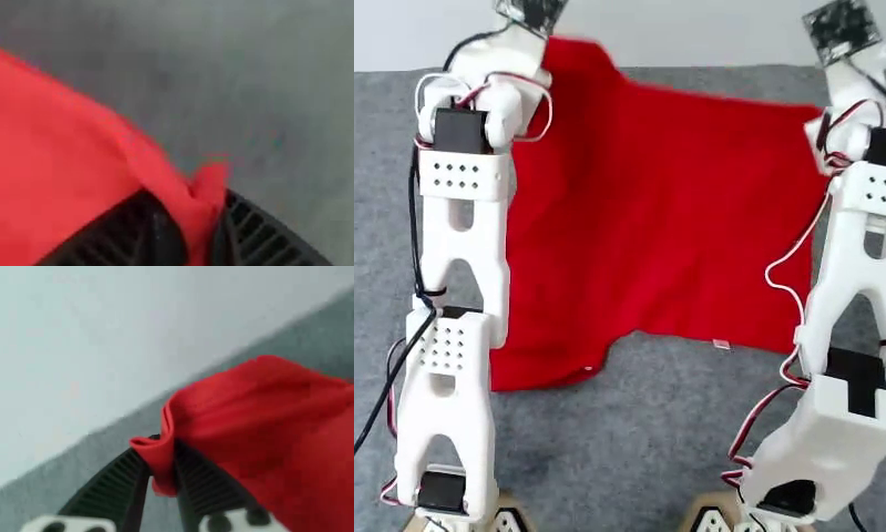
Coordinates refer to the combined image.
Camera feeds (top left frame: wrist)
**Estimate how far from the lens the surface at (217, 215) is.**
5 in.

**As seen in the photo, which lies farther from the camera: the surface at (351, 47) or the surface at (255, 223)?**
The surface at (351, 47).

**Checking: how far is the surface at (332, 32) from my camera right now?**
13 in.

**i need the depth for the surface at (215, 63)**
12 in.

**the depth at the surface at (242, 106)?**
12 in.

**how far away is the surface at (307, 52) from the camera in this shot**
12 in.

